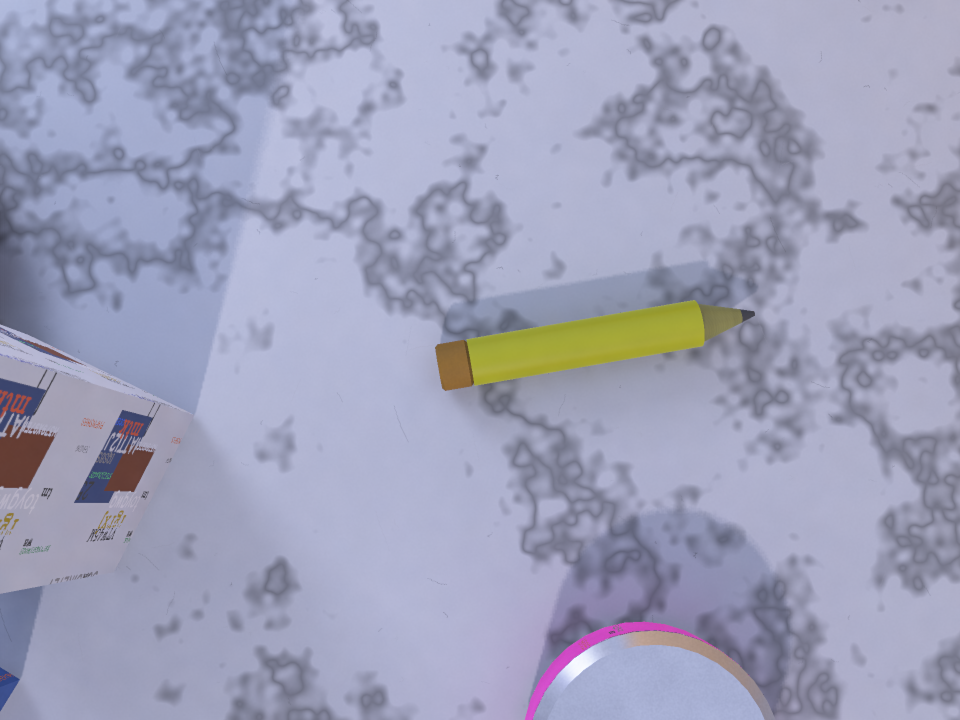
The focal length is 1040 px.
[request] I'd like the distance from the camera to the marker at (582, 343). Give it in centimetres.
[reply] 37.6 cm.
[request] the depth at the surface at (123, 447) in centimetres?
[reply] 33.2 cm.
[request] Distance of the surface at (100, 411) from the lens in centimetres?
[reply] 30.1 cm.
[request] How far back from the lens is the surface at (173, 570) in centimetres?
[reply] 38.2 cm.
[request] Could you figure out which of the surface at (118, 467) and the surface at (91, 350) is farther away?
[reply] The surface at (91, 350).
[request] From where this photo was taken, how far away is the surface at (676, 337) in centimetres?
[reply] 37.7 cm.
